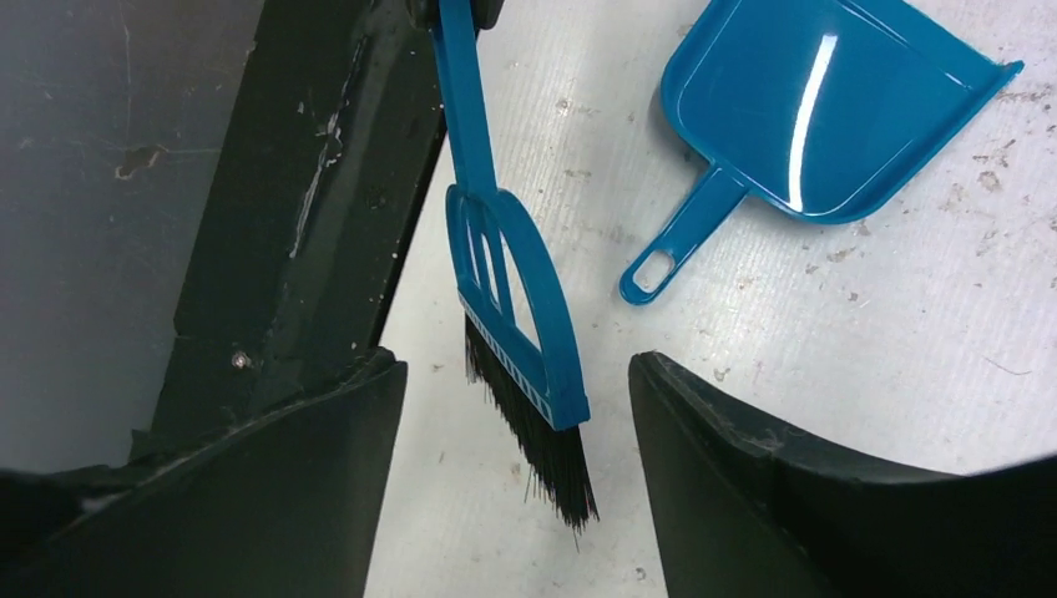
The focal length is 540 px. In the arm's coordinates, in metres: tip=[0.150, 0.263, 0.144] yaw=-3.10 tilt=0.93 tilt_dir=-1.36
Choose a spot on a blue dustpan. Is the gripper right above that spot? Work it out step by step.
Blue dustpan: pixel (824, 90)
Where the gripper would land: (513, 364)
Error right in the image ≈ 0.120 m
Error up in the image ≈ 0.121 m
Image right, in the arm's axes = (cos(yaw), sin(yaw)) = (cos(-3.10), sin(-3.10)) = (-0.999, -0.042)
Image up, in the arm's axes = (-sin(yaw), cos(yaw)) = (0.042, -0.999)
Move = error right × image right + error up × image up = 0.120 × (-0.999, -0.042) + 0.121 × (0.042, -0.999) = (-0.115, -0.126) m
New position = tip + move = (0.150, 0.263) + (-0.115, -0.126) = (0.035, 0.137) m
Length of the move = √((-0.115)² + (-0.126)²) = 0.171 m
Lined up (within 0.02 m)? 0.171 ≥ 0.02, so no
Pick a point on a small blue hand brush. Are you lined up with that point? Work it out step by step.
Small blue hand brush: pixel (534, 376)
Where the gripper would land: (513, 364)
Error right in the image ≈ 0.008 m
Error up in the image ≈ -0.001 m
Image right, in the arm's axes = (cos(yaw), sin(yaw)) = (cos(-3.10), sin(-3.10)) = (-0.999, -0.042)
Image up, in the arm's axes = (-sin(yaw), cos(yaw)) = (0.042, -0.999)
Move = error right × image right + error up × image up = 0.008 × (-0.999, -0.042) + (-0.001) × (0.042, -0.999) = (-0.008, 0.001) m
New position = tip + move = (0.150, 0.263) + (-0.008, 0.001) = (0.142, 0.264) m
Length of the move = √((-0.008)² + 0.001²) = 0.008 m
Lined up (within 0.02 m)? 0.008 < 0.02, so yes
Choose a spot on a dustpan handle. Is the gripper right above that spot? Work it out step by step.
Dustpan handle: pixel (717, 193)
Where the gripper would land: (513, 364)
Error right in the image ≈ 0.069 m
Error up in the image ≈ 0.071 m
Image right, in the arm's axes = (cos(yaw), sin(yaw)) = (cos(-3.10), sin(-3.10)) = (-0.999, -0.042)
Image up, in the arm's axes = (-sin(yaw), cos(yaw)) = (0.042, -0.999)
Move = error right × image right + error up × image up = 0.069 × (-0.999, -0.042) + 0.071 × (0.042, -0.999) = (-0.066, -0.074) m
New position = tip + move = (0.150, 0.263) + (-0.066, -0.074) = (0.084, 0.189) m
Length of the move = √((-0.066)² + (-0.074)²) = 0.099 m
Lined up (within 0.02 m)? 0.099 ≥ 0.02, so no
